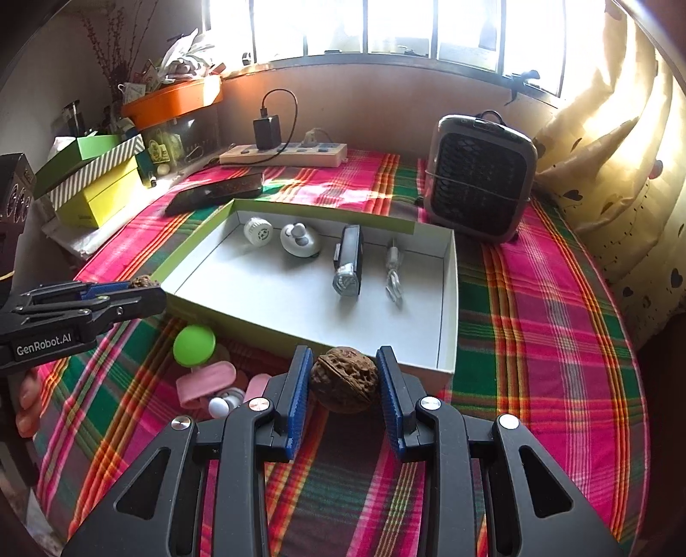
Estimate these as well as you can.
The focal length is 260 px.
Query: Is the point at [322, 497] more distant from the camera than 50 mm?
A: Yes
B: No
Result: A: Yes
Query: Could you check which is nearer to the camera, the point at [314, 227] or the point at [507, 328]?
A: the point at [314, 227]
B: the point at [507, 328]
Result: B: the point at [507, 328]
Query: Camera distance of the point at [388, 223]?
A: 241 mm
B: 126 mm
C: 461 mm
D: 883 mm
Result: A: 241 mm
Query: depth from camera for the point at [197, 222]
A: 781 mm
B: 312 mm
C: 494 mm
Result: B: 312 mm
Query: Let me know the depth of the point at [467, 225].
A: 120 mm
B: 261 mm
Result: B: 261 mm
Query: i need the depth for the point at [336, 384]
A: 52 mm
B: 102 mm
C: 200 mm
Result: B: 102 mm
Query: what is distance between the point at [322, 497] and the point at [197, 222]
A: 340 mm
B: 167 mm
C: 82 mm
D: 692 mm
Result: A: 340 mm
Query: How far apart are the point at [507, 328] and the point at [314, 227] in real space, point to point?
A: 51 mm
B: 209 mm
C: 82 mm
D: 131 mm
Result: B: 209 mm
